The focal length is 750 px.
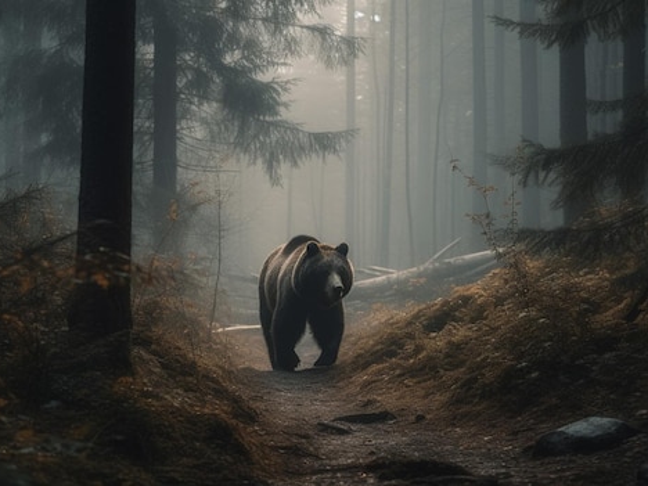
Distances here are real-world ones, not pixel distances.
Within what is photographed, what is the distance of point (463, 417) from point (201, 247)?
23171 millimetres

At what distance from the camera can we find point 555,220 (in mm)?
41323

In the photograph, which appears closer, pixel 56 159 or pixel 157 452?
pixel 157 452

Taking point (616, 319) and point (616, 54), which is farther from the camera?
point (616, 54)

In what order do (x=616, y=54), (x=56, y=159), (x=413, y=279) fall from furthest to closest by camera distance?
1. (x=616, y=54)
2. (x=413, y=279)
3. (x=56, y=159)

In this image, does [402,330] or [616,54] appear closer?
[402,330]

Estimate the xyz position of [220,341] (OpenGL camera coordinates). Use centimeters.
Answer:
(-193, -184, -1405)

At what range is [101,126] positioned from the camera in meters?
6.97

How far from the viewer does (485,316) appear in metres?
11.3

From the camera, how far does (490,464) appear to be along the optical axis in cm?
603

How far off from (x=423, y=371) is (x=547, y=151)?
3356mm

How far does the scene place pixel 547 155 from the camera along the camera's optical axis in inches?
355

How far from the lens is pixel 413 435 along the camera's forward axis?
744cm

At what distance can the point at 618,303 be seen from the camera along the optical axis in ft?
30.5

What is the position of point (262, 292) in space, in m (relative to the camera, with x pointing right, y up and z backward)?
(-1.34, -1.08, -16.24)

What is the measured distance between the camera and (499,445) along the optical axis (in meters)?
6.63

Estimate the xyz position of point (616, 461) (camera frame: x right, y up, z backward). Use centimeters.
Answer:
(209, -156, -542)

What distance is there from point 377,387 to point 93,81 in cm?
574

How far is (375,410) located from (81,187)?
429 centimetres

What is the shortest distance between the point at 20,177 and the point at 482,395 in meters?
23.1

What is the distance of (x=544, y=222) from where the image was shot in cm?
4153

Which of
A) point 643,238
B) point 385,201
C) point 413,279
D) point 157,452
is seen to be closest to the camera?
point 157,452

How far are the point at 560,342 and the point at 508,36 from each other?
56.0 meters
